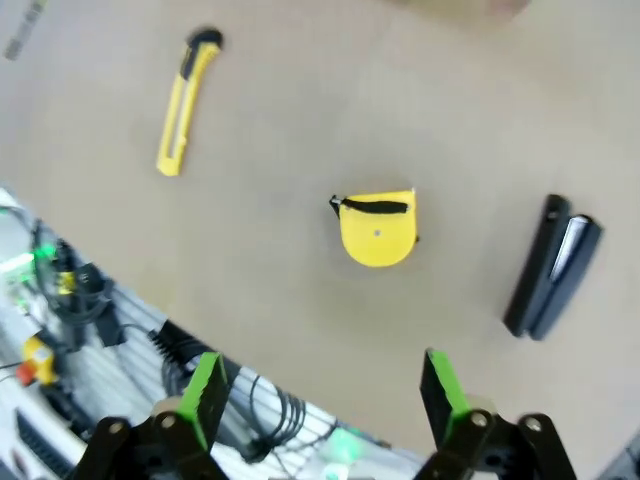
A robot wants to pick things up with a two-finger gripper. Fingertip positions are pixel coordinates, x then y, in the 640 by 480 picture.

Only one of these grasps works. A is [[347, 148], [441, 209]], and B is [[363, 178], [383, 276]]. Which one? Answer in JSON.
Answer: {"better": "B", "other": "slips"}

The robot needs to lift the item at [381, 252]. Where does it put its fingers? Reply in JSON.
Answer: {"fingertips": [[318, 214], [425, 239]]}

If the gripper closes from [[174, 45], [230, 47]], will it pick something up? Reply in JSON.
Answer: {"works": false, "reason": "off_balance"}

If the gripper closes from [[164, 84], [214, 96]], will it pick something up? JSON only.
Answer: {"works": true}

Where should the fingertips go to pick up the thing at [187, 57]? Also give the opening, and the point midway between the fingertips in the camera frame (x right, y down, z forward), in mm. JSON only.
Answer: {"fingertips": [[167, 95], [205, 104]], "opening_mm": 44, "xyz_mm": [-124, -138, 301]}

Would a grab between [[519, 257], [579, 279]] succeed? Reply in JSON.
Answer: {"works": true}

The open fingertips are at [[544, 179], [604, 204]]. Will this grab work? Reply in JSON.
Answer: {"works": false, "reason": "slips"}

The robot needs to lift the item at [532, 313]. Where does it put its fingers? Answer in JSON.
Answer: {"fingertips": [[527, 212], [592, 261]]}

